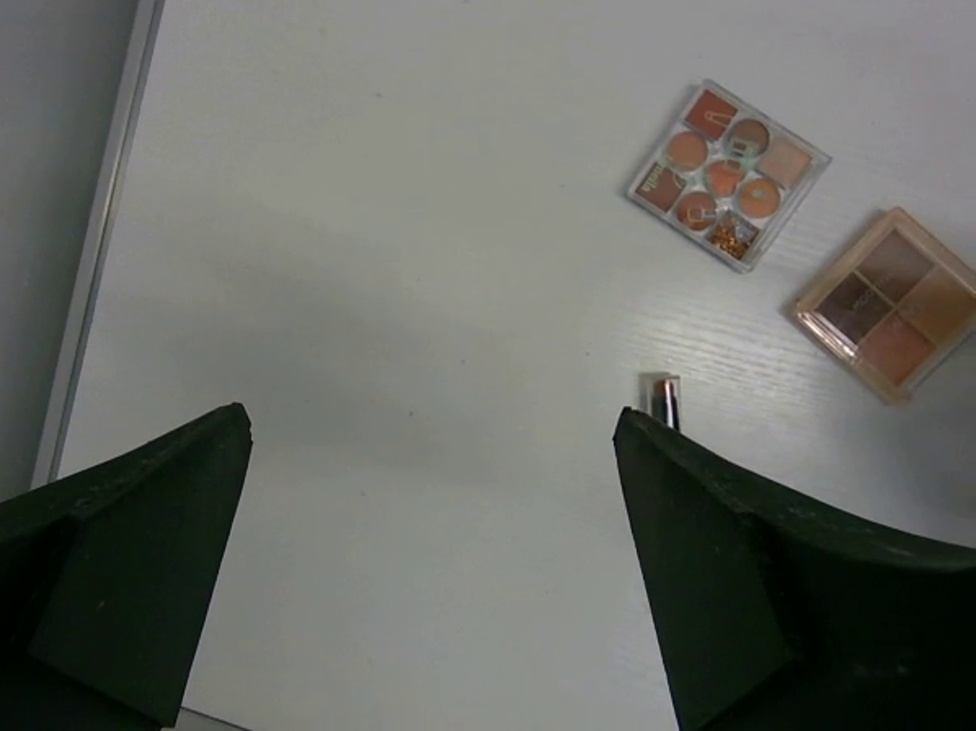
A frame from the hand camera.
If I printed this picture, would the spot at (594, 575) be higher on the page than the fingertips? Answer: no
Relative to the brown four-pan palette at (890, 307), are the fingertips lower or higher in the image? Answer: lower
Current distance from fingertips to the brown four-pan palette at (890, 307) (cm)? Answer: 25.8
